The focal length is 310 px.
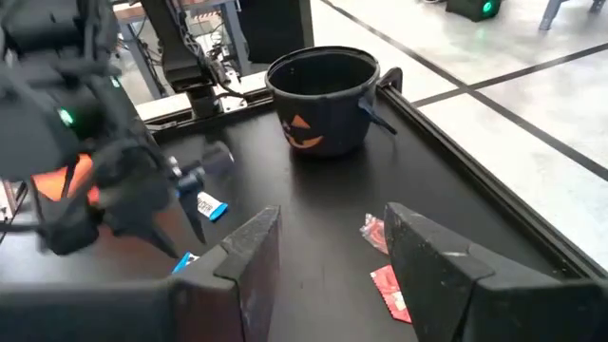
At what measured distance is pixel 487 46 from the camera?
2.502 metres

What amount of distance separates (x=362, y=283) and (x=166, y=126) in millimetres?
488

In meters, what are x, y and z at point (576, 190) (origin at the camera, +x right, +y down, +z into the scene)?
(1.244, 0.096, 1.393)

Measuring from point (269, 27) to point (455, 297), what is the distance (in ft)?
8.834

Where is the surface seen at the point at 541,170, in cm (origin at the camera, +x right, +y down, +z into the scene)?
(117.1, 0.6, 149.8)

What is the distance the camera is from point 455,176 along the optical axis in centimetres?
46.8

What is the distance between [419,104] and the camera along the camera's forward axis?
80.04 inches

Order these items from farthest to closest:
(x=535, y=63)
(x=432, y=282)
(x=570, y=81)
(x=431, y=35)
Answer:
(x=431, y=35)
(x=535, y=63)
(x=570, y=81)
(x=432, y=282)

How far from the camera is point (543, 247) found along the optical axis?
364 mm

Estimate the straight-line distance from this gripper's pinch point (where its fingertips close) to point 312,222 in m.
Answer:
0.332

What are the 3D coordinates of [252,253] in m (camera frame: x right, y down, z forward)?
(-0.011, 0.019, 0.070)

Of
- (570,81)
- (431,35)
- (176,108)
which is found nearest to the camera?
(176,108)

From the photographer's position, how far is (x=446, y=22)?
2969 millimetres

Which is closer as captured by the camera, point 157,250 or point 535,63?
point 157,250

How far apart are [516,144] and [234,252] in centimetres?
196.7

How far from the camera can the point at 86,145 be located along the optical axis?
0.247 metres

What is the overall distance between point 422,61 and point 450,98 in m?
0.581

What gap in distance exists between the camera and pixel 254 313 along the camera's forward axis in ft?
0.229

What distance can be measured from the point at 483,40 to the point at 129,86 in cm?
309.4

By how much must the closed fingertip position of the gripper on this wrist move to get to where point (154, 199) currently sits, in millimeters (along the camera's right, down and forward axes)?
(-141, 9, 164)

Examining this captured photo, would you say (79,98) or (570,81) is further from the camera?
(570,81)

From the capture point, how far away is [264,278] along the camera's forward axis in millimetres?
78

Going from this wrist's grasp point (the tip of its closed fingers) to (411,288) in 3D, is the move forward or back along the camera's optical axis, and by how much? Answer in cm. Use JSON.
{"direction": "back", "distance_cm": 2.3}

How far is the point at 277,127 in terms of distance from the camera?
2.017ft

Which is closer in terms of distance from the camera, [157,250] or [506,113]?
[157,250]

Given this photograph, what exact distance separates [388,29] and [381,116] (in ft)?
9.214

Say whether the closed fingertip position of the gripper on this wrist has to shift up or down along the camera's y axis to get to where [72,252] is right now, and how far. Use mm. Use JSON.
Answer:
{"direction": "down", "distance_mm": 59}
